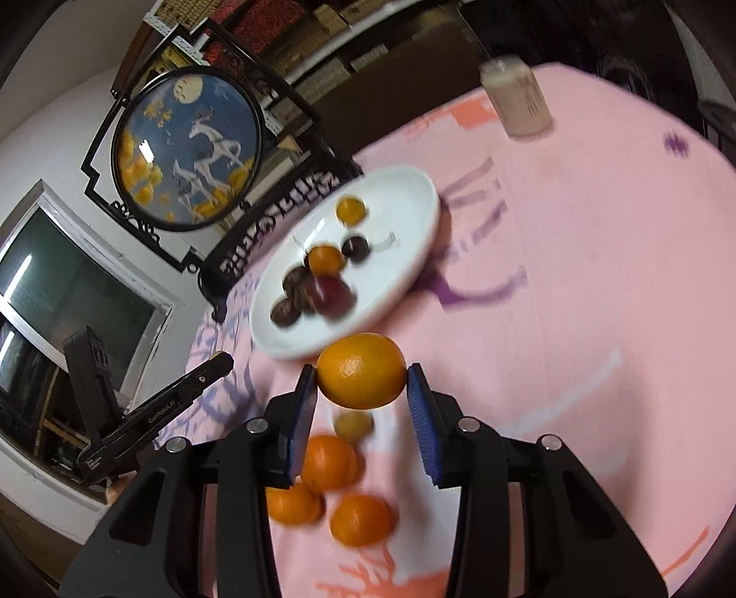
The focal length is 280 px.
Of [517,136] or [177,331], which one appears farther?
[177,331]

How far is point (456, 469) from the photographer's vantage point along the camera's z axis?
6.1cm

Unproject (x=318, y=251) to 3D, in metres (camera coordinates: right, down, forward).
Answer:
(-0.050, -0.052, 0.297)

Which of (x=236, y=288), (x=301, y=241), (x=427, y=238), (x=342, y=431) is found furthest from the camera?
(x=236, y=288)

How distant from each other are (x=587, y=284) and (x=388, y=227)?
213 mm

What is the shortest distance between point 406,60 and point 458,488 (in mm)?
1144

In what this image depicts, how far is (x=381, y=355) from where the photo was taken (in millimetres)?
119

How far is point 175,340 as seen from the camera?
1.154m

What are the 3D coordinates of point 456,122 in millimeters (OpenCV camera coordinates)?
(146, -281, 367)

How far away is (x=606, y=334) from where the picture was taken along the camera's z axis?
11.4 cm

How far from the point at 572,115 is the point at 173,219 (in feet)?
2.116

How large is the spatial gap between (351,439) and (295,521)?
0.073 metres

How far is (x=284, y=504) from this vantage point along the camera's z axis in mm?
147

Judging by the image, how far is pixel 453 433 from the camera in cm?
7.2

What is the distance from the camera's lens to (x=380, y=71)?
792 millimetres

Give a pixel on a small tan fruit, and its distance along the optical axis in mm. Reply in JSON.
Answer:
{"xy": [353, 426], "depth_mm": 173}

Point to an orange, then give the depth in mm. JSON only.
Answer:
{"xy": [361, 370], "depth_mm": 116}

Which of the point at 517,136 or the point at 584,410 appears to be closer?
the point at 584,410

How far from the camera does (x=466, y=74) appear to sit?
72.2 cm
